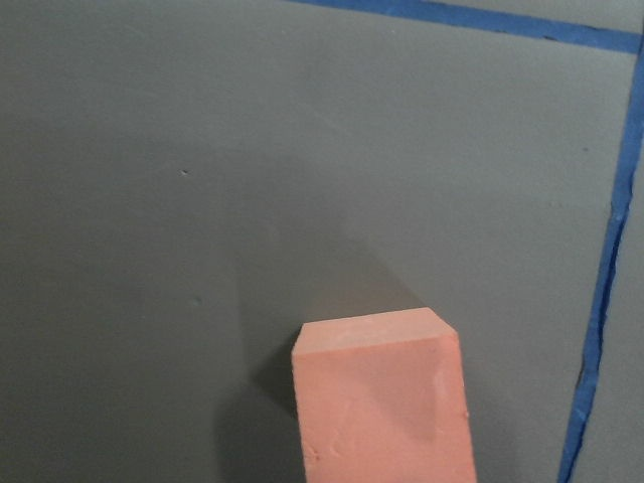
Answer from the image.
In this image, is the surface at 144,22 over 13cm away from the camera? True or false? True.
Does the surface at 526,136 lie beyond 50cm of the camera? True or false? False.
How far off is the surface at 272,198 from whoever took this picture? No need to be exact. 23cm.
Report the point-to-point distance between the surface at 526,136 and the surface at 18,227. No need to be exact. 26cm.
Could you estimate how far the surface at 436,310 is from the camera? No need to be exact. 23cm.
